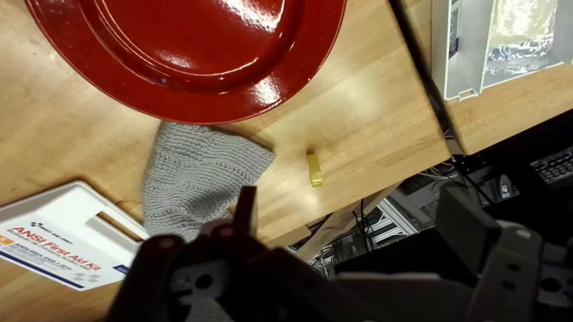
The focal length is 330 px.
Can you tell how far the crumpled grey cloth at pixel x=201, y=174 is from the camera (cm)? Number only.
44.0
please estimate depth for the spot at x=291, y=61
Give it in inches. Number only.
13.0
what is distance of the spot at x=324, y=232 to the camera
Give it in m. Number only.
2.111
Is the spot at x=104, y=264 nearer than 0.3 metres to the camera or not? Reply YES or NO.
NO
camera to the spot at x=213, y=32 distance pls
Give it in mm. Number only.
310
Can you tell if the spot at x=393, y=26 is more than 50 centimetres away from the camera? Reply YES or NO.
NO
